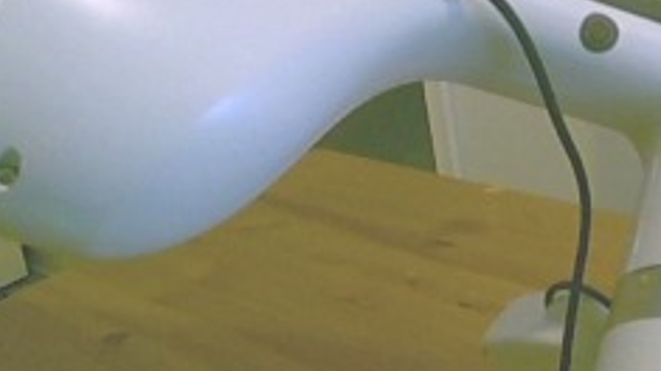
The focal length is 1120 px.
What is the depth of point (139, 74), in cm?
30.2
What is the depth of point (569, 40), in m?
0.39
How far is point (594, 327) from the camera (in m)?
0.49
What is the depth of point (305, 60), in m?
0.33
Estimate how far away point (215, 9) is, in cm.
31.7
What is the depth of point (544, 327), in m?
0.50
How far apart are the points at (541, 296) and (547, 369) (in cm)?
3.6
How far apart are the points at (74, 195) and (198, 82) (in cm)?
4.5
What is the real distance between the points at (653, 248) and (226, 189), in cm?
14.9
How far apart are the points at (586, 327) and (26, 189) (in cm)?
26.5
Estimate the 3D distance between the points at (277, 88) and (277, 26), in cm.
1.8
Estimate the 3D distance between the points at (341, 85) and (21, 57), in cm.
9.5
